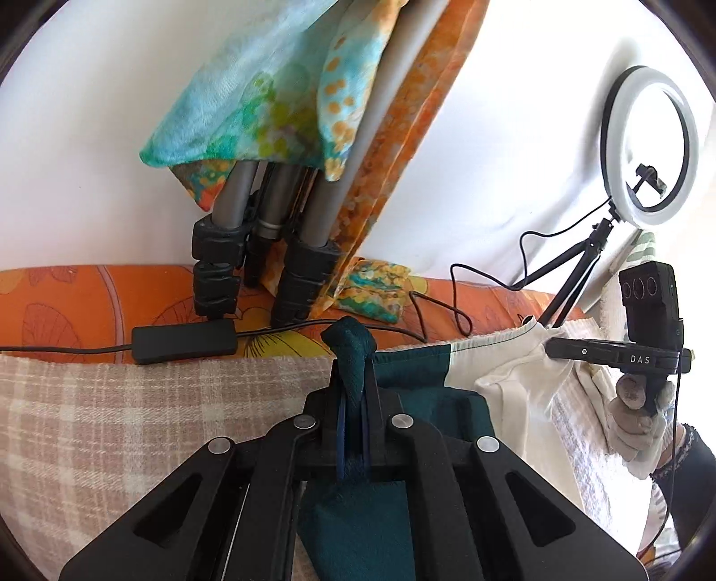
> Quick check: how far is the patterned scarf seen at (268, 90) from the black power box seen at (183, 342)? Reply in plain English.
The real-world distance between the patterned scarf seen at (268, 90) and the black power box seen at (183, 342) is approximately 12.6 cm.
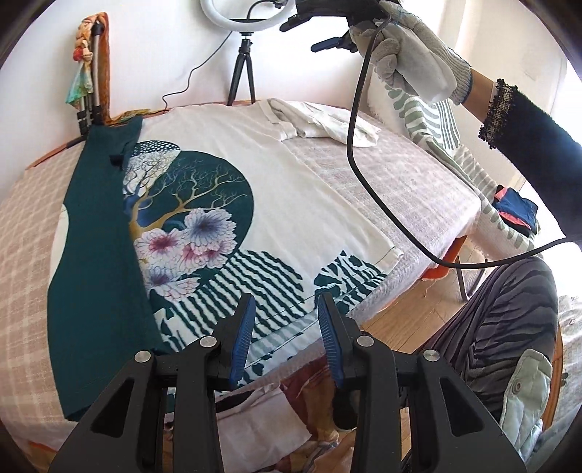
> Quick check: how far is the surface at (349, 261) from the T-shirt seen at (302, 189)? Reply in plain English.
The real-world distance between the surface at (349, 261) and the T-shirt seen at (302, 189) is approximately 10.5 cm.
